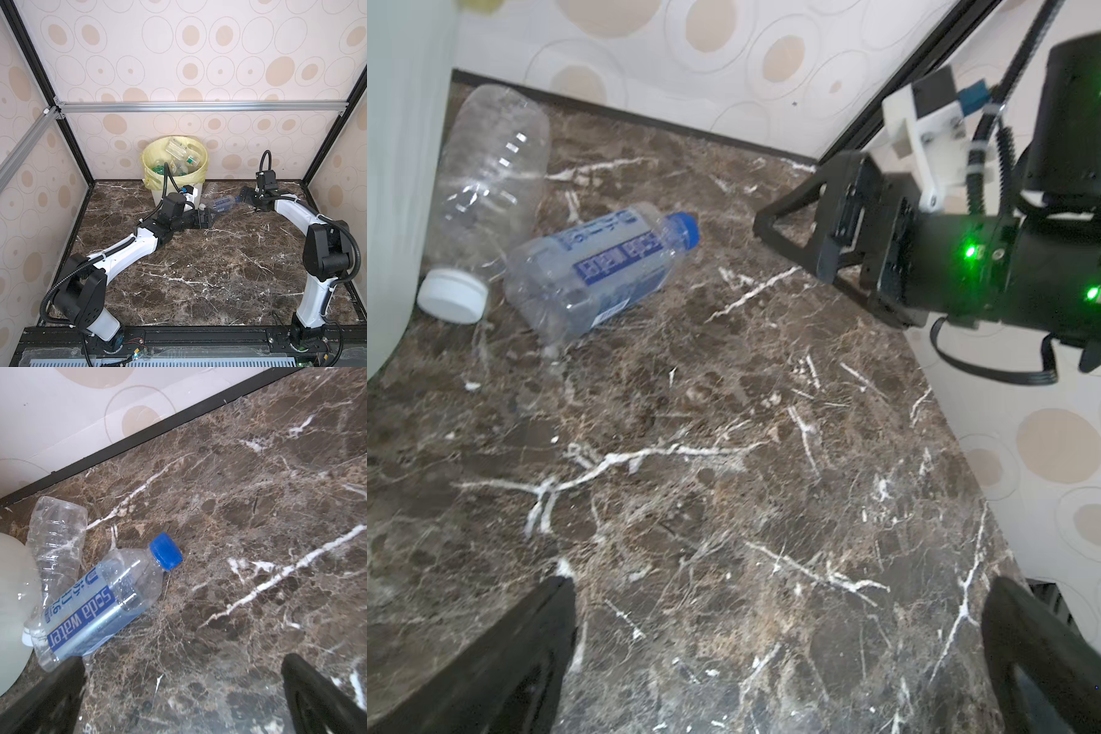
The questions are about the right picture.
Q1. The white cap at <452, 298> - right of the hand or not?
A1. No.

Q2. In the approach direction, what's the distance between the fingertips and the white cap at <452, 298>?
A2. 175 mm or so.

